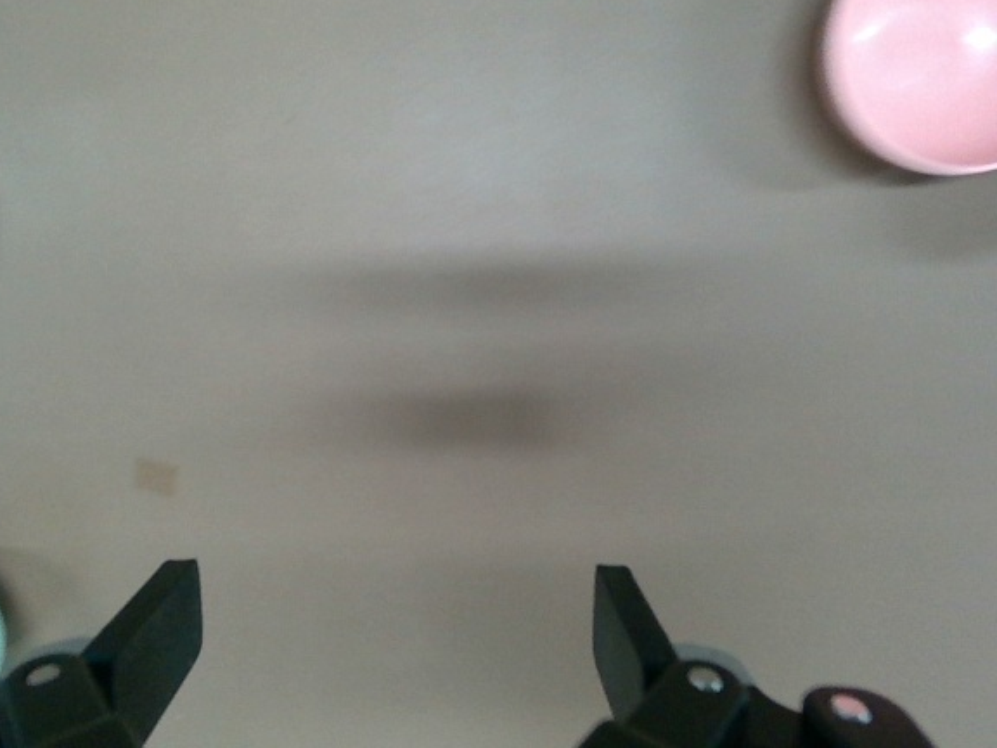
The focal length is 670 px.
> Work out how the tool tip must move in its own frame to touch the pink bowl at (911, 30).
[A] right by 26 cm, then down by 20 cm, then forward by 22 cm
[B] left by 26 cm, then up by 20 cm, then forward by 22 cm
[C] left by 26 cm, then down by 20 cm, then forward by 22 cm
[D] right by 26 cm, then up by 20 cm, then forward by 22 cm
[D]
